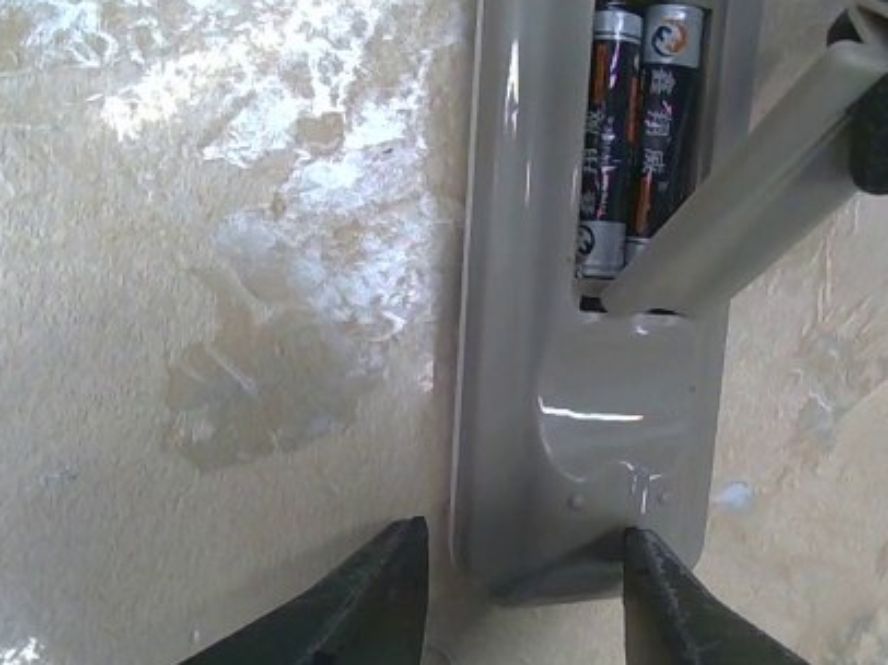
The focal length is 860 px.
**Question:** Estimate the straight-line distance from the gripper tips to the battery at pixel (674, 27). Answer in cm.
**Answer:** 8.9 cm

